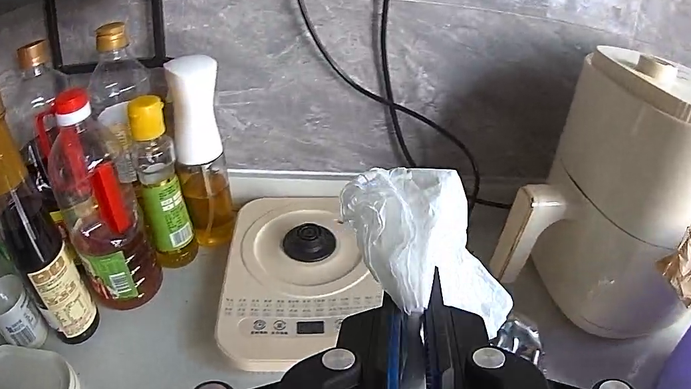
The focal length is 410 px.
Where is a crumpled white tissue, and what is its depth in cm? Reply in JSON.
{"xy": [409, 230], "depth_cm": 11.2}
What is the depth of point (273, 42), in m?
0.39
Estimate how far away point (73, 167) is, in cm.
24.9
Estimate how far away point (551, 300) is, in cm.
41.0
